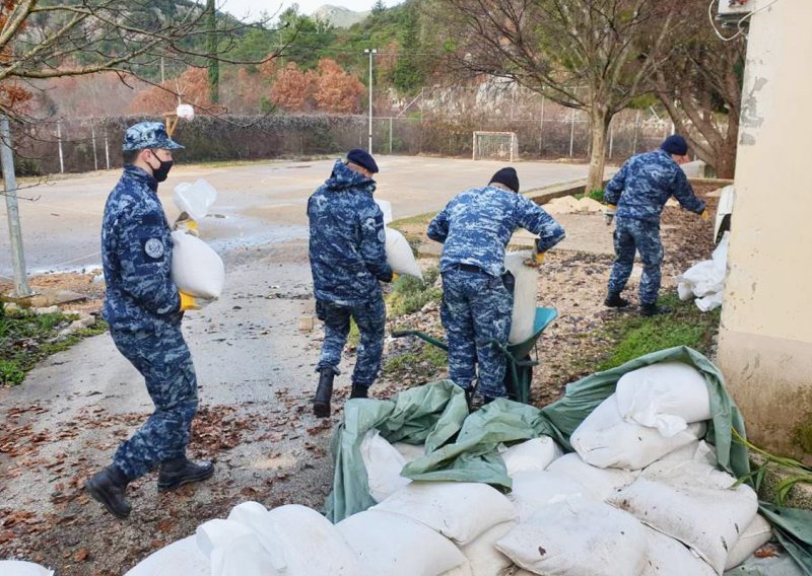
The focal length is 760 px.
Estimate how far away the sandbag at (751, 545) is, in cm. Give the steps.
Edges: (765, 519), (726, 570)
Physical size ≈ 24.8 cm
Apparent size = √((765 − 726)² + (570 − 519)²) = 64 px
Distance from the camera = focal length × physical size ÷ apparent size = 760 × 24.8 ÷ 64 = 294.5 cm
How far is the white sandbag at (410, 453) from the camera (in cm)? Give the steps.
Edges: (393, 446), (424, 449)
Physical size ≈ 14.1 cm
Apparent size = √((424 − 393)² + (449 − 446)²) = 31 px
Distance from the camera = focal length × physical size ÷ apparent size = 760 × 14.1 ÷ 31 = 345.7 cm
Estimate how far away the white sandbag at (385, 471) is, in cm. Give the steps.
Edges: (371, 430), (387, 498)
Physical size ≈ 29.7 cm
Apparent size = √((387 − 371)² + (498 − 430)²) = 70 px
Distance from the camera = focal length × physical size ÷ apparent size = 760 × 29.7 ÷ 70 = 322.5 cm
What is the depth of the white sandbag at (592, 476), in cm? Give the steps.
Edges: (550, 464), (627, 485)
Physical size ≈ 32.7 cm
Apparent size = √((627 − 550)² + (485 − 464)²) = 80 px
Distance from the camera = focal length × physical size ÷ apparent size = 760 × 32.7 ÷ 80 = 310.7 cm
